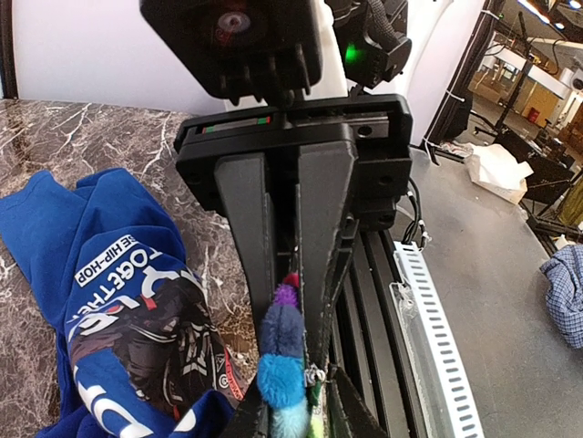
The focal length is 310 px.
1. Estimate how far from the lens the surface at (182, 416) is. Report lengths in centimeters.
Looks like 13.7 cm.
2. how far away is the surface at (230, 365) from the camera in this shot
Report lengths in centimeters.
21.1 cm from the camera.
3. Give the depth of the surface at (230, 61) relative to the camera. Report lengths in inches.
Somewhere near 2.9 in.
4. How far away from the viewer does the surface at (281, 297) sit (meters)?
Looks like 0.096 m.
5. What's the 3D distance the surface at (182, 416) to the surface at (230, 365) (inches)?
3.0 in or so.
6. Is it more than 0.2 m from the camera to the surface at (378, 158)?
No.
